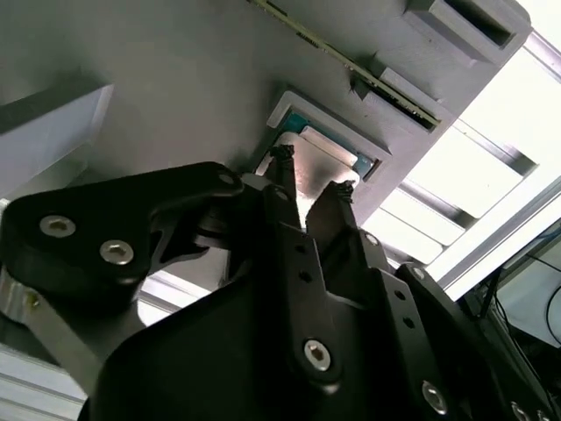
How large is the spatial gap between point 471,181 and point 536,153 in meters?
0.032

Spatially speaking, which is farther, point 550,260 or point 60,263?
point 550,260

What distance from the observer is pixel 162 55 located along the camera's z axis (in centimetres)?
14.9

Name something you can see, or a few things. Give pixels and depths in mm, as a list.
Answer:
- cpu [309,180]: 162 mm

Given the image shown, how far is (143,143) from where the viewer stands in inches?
6.73

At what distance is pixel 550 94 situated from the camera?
0.519ft

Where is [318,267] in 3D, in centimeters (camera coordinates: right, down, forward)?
(1.0, 1.5, 8.8)

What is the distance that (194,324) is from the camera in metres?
0.066

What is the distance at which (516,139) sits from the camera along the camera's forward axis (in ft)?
0.557

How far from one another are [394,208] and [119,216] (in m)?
0.153

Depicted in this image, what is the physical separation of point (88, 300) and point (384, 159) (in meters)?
0.131

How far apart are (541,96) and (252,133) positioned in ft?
0.443

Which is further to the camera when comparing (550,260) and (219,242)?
(550,260)

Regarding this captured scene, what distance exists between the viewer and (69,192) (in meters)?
0.077

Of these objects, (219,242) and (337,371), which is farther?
(219,242)

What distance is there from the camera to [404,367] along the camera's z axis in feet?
0.224

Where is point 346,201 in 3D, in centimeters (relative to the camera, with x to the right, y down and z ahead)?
(2.7, -0.3, 14.1)

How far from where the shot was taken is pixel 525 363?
38.10 inches
